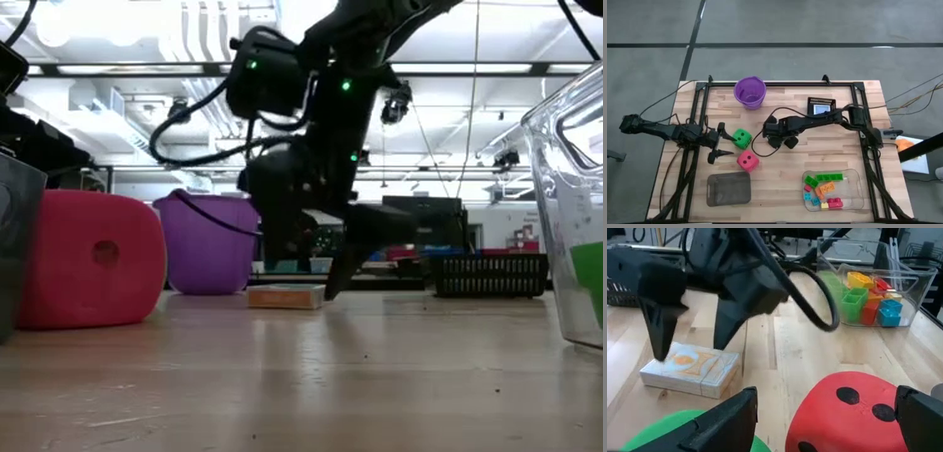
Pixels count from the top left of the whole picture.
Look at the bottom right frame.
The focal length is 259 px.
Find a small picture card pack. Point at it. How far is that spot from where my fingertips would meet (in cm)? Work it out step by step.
Where the fingertips would meet: at (829, 396), depth ≈ 11.0 cm
Small picture card pack: at (692, 368), depth ≈ 29.8 cm
Forward = object depth - fingertip depth = 29.8 - 11.0 = 18.8 cm
Right of the fingertips ≈ -14.1 cm
Down from the fingertips ≈ 0.1 cm
Distance = sqrt(forward^2 + right^2 + down^2) = sqrt(18.8^2 + (-14.1)^2 + 0.1^2) = 23.5 cm
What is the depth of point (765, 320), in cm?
45.2
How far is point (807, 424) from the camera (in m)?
0.171
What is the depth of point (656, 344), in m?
0.259
